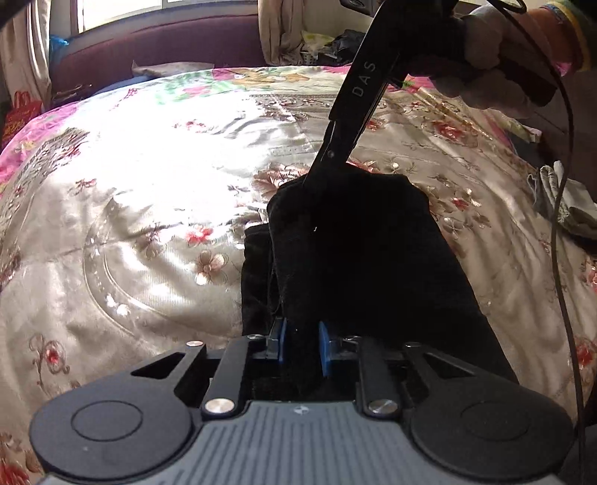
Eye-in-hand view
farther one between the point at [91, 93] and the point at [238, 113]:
the point at [91, 93]
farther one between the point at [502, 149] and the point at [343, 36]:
the point at [343, 36]
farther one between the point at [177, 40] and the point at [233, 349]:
the point at [177, 40]
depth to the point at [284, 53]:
1.70 m
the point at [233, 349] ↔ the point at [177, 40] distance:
2.16 m
